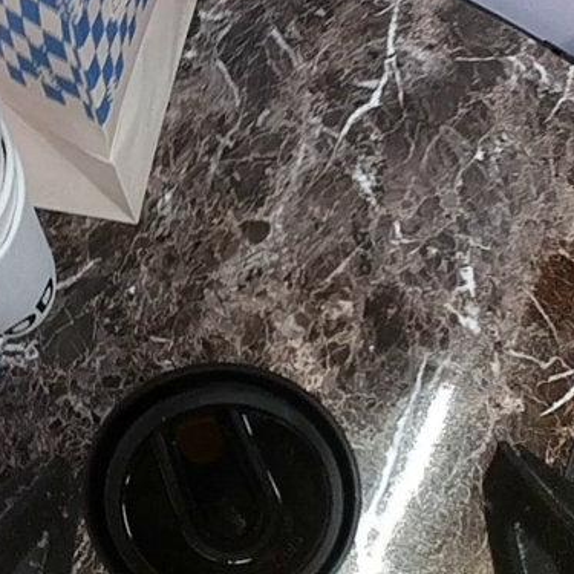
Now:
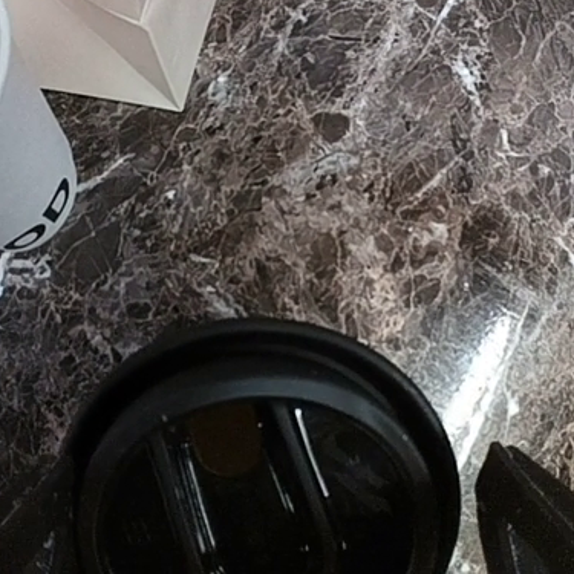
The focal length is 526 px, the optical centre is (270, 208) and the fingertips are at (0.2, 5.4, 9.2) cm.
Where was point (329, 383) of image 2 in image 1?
[271, 398]
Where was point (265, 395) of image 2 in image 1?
[227, 402]
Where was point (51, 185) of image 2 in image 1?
[42, 284]
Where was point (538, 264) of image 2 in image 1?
[431, 326]
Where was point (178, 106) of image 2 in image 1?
[134, 220]
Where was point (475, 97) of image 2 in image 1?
[371, 198]
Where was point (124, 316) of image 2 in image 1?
[100, 386]
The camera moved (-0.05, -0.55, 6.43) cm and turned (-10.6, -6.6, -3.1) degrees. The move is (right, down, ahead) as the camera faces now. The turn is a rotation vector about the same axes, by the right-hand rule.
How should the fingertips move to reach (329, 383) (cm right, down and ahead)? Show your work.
Same point in image 1: (271, 398)
Lens distortion: small
Without the rotation = (271, 398) rotated by (10.6, 6.6, 3.1) degrees = (323, 296)
Shift in y = 296 - 383 = -87 px
Pixels from centre = 296 - 208 = 88 px
Depth = (focal length · move down - pixels from centre · move ahead) / shift = (526 · (-0.55) - 88 · 6.43) / (-87) = (-289.3 - 565.84) / (-87) = -855.14 / (-87) = 9.8 cm
Right of the camera ≈ 1.2 cm
Down from the camera ≈ 3.4 cm
From the fingertips = (right, down, depth) - fingertips = (1.2, 3.4, 9.8) - (0.2, 5.4, 9.2) = (1.0, -2.0, 0.6) cm
Is that point where the fingertips would close? maybe
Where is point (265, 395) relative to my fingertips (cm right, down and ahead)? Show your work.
Same point in image 1: (227, 402)
Lens distortion: small
Without the rotation = (227, 402) rotated by (10.6, 6.6, 3.1) degrees = (281, 296)
Shift in y = 296 - 395 = -99 px
Pixels from centre = 296 - 208 = 88 px
Depth = (focal length · move down - pixels from centre · move ahead) / shift = (526 · (-0.55) - 88 · 6.43) / (-99) = (-289.3 - 565.84) / (-99) = -855.14 / (-99) = 8.6 cm
Right of the camera = (x - centre x) · depth / focal length = (265 - 270) · 8.6 / 526 = -0.1 cm
Down from the camera = (y - centre y) · depth / focal length = (395 - 208) · 8.6 / 526 = 3.1 cm
From the fingertips = (right, down, depth) - fingertips = (-0.1, 3.1, 8.6) - (0.2, 5.4, 9.2) = (-0.3, -2.3, -0.6) cm
Is that point where the fingertips would close? no
